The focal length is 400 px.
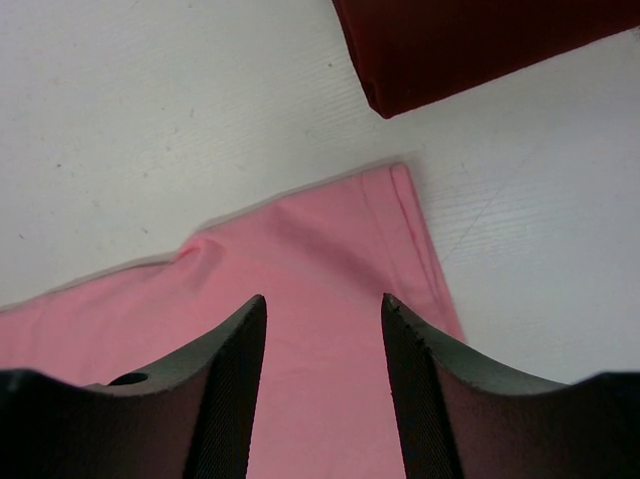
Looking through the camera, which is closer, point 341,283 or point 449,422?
point 449,422

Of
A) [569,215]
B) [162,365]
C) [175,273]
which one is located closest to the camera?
[162,365]

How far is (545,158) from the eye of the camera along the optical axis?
220mm

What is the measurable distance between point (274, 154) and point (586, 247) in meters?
0.197

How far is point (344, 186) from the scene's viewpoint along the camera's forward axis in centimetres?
24.6

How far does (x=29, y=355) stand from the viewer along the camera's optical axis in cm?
34.4

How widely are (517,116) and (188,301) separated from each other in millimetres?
249

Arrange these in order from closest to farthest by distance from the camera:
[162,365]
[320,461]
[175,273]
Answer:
[162,365] < [175,273] < [320,461]

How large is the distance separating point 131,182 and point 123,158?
0.65 inches

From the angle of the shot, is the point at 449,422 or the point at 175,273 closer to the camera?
the point at 449,422

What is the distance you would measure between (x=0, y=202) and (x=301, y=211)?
232 millimetres

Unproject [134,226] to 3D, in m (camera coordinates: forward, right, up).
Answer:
(0.285, -0.132, 0.009)

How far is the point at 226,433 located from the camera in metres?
0.087

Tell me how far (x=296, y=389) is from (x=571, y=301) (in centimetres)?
20.4

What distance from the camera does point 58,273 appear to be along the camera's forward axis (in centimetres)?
31.1

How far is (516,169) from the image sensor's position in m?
0.225

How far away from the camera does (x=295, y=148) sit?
24.5 centimetres

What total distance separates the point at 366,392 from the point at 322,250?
0.389ft

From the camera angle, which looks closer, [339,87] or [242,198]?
[339,87]

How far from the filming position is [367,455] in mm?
316

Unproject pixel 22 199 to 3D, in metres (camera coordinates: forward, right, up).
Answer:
(0.294, -0.219, 0.029)

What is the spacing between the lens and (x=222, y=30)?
0.752ft

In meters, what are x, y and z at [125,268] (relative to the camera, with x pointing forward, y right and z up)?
(0.298, -0.146, -0.022)
